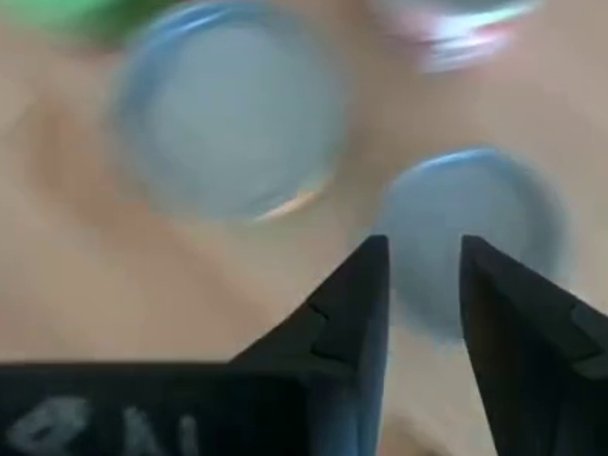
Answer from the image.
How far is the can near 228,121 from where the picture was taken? about 14.2 cm
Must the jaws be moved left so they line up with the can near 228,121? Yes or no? yes
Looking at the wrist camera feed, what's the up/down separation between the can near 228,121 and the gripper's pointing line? up: 2.3 cm
